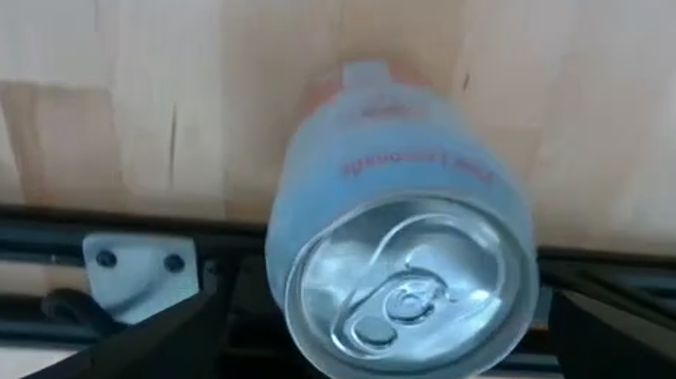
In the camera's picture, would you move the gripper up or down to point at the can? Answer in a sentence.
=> To be aimed dead at the can, I should move in my camera view up.
